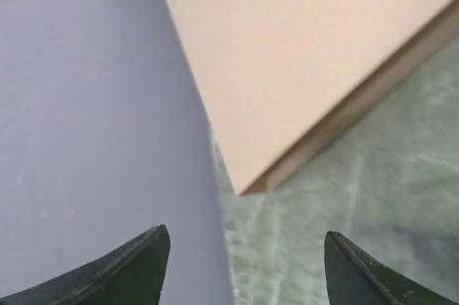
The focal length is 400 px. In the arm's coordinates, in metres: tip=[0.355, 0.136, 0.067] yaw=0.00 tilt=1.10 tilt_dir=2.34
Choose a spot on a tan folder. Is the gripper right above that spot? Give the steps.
Tan folder: pixel (299, 35)
Where the gripper would land: (347, 218)
Gap right in the picture ≈ -0.011 m
Gap up in the picture ≈ 0.079 m
Picture right, in the arm's axes = (cos(yaw), sin(yaw)) = (cos(0.00), sin(0.00)) = (1.000, 0.000)
Picture up, in the arm's axes = (-sin(yaw), cos(yaw)) = (0.000, 1.000)
Move = gap right * picture right + gap up * picture up = -0.011 * (1.000, 0.000) + 0.079 * (0.000, 1.000) = (-0.011, 0.079) m
Goal = tip + move = (0.355, 0.136) + (-0.011, 0.079) = (0.344, 0.215) m
Distance to move = sqrt((-0.011)^2 + 0.079^2) = 0.080 m
Lined up (within 0.02 m)? 0.080 >= 0.02, so no
